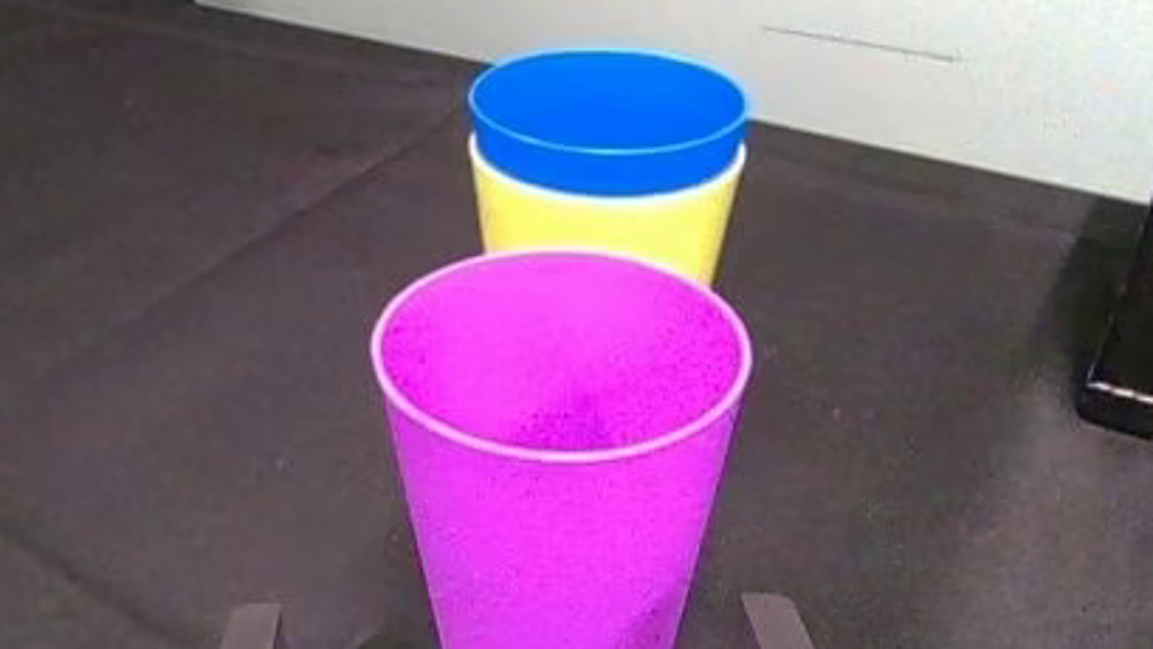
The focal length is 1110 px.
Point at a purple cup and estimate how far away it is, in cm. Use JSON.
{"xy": [562, 387], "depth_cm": 22.8}
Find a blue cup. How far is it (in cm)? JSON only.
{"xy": [582, 119], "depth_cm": 28.3}
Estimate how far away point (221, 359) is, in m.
0.330
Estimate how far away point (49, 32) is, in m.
0.602
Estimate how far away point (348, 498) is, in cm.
27.7
